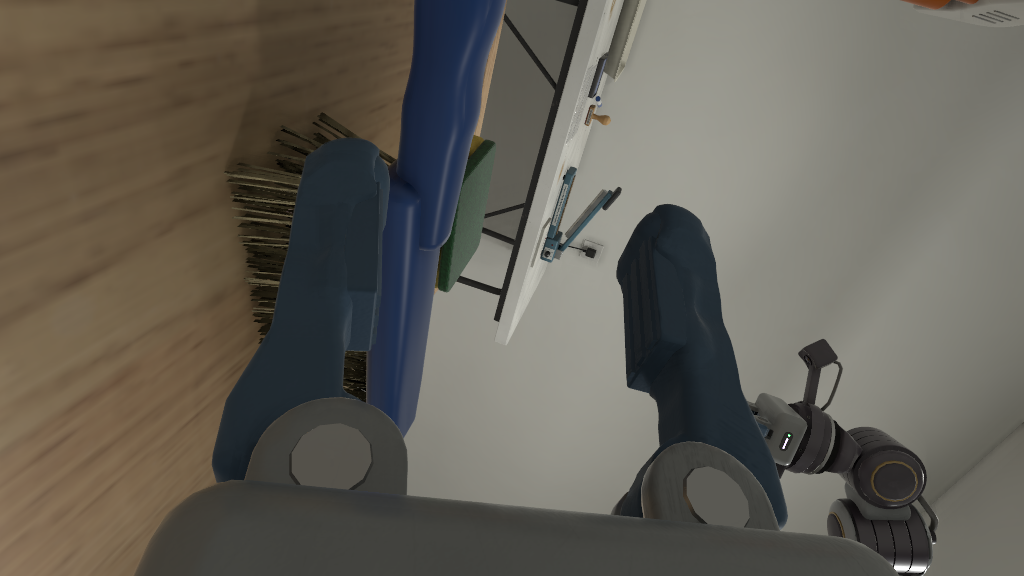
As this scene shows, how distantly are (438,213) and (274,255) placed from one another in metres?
0.07

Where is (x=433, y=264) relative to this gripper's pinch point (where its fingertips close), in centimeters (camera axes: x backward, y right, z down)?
(-8.7, -3.0, 0.7)

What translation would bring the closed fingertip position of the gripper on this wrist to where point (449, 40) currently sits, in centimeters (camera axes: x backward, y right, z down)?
(-1.6, -1.6, -4.7)

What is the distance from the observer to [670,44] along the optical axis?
1.82 metres

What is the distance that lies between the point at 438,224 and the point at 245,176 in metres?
0.06

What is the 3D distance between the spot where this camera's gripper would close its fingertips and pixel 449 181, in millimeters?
55

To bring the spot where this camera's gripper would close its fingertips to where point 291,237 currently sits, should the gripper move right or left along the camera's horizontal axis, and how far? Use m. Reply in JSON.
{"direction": "left", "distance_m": 0.037}

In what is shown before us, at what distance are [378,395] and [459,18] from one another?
0.16 meters

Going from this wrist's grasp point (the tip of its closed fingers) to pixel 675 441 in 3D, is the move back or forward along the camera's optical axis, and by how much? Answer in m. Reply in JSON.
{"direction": "back", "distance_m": 0.038}

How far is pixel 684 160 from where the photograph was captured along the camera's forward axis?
199.6cm

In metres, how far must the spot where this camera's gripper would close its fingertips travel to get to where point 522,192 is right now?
2.16

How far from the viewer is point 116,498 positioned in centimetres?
17.8

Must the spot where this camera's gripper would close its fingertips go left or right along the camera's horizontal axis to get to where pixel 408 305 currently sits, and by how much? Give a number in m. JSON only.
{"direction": "left", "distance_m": 0.039}

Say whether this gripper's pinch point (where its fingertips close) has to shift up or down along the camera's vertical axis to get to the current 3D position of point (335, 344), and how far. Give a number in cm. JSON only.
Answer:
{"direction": "down", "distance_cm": 2.4}

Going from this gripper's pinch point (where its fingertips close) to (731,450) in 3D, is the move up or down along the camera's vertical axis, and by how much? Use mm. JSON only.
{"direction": "down", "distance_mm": 41}

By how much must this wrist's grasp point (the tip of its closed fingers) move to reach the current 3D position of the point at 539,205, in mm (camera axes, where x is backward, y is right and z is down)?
(-1451, 80, -224)

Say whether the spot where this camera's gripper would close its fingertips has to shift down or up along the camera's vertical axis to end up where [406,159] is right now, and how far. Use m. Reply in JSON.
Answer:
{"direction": "up", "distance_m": 0.023}

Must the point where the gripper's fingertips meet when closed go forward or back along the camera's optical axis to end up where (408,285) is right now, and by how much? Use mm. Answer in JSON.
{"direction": "forward", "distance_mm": 72}

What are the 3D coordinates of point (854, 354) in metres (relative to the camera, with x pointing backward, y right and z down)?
(-2.171, 1.378, 0.268)

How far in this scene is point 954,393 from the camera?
2130 mm
